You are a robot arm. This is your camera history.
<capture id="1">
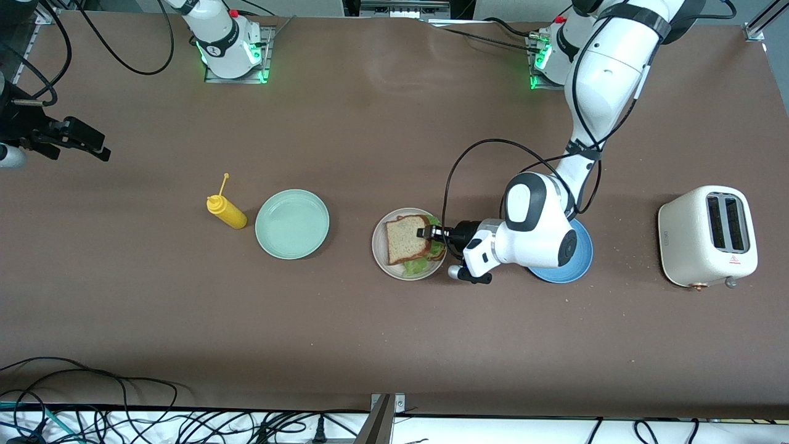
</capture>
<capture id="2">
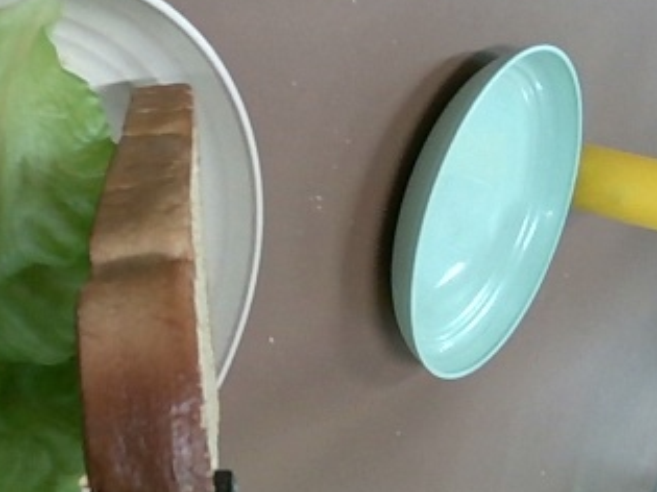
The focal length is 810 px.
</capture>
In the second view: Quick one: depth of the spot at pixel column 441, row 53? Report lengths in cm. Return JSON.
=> {"answer_cm": 43.7}
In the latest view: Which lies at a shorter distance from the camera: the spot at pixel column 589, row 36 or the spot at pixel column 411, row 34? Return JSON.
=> {"answer": "spot at pixel column 411, row 34"}
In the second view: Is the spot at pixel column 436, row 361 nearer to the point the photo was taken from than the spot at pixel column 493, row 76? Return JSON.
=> {"answer": false}
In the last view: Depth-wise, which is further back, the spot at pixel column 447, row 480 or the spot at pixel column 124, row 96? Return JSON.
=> {"answer": "spot at pixel column 447, row 480"}
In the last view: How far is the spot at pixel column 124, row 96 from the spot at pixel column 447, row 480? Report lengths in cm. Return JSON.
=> {"answer_cm": 47.6}
